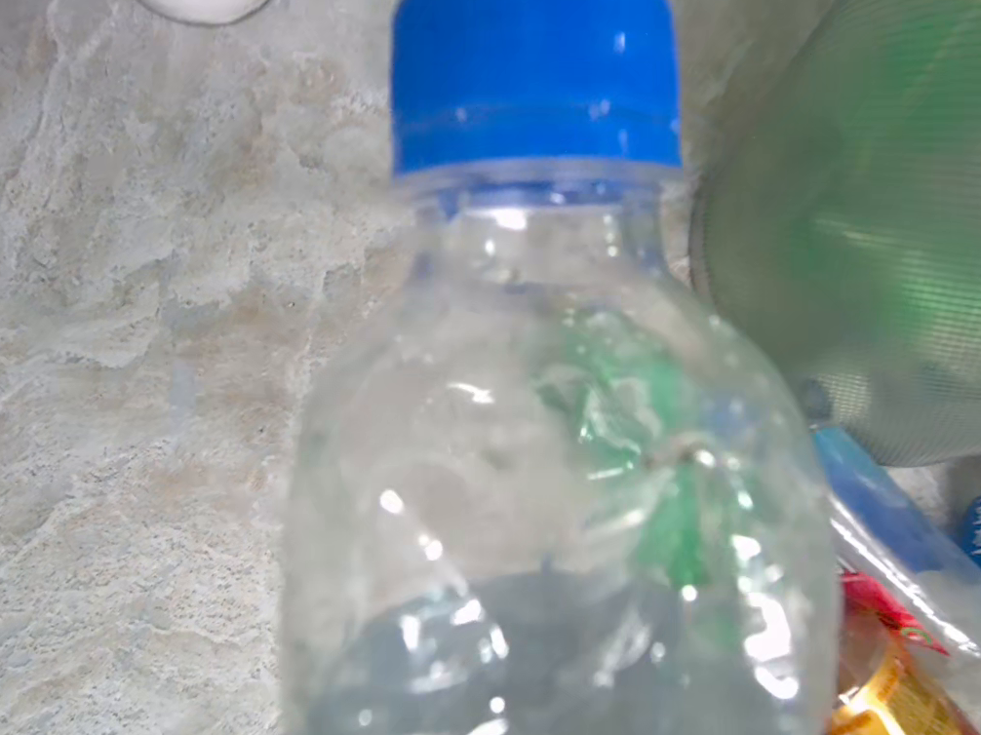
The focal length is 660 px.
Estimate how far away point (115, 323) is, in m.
0.294
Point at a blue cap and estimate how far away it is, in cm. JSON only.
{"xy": [535, 45], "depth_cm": 6.7}
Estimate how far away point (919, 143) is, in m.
0.228
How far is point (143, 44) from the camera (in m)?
0.341
